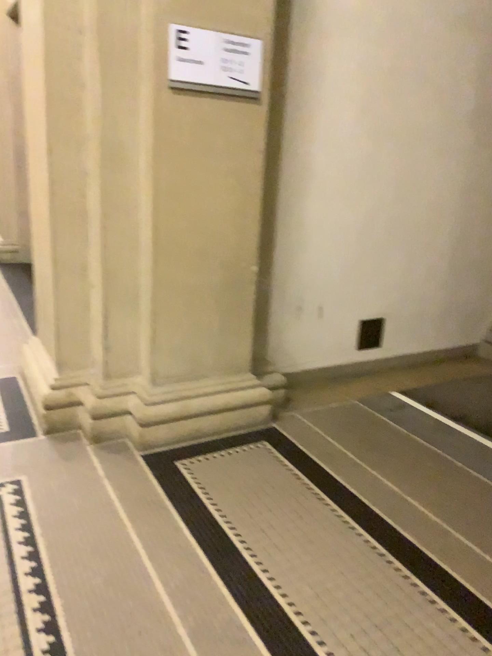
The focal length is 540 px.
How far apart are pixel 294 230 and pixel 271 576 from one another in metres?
1.81

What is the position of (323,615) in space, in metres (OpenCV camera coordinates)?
(0.24, 0.90, 1.66)

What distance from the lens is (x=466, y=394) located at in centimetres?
354

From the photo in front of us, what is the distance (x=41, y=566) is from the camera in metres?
1.77

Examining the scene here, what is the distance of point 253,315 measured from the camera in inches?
106

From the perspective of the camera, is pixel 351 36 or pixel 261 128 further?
pixel 351 36

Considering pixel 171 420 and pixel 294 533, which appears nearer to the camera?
pixel 294 533

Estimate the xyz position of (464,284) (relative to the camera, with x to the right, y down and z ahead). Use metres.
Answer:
(1.52, -0.25, 3.76)

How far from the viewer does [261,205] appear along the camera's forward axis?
8.28 ft

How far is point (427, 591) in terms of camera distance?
5.82 ft

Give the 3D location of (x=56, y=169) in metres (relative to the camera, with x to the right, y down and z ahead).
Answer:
(-0.84, -0.68, 2.41)

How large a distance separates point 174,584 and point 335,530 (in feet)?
2.15

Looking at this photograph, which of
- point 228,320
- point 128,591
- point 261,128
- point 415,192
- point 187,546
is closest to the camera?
point 128,591

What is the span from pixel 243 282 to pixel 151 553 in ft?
4.15

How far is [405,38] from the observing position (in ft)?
9.77

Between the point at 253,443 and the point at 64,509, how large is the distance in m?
0.96

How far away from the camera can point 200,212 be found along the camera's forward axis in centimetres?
239

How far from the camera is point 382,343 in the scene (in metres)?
3.53

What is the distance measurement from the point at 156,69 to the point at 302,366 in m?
1.82

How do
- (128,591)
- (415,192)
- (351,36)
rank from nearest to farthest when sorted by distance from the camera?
(128,591), (351,36), (415,192)

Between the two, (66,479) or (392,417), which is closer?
(66,479)

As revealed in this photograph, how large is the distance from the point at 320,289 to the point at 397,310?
650 mm

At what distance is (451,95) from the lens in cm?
324
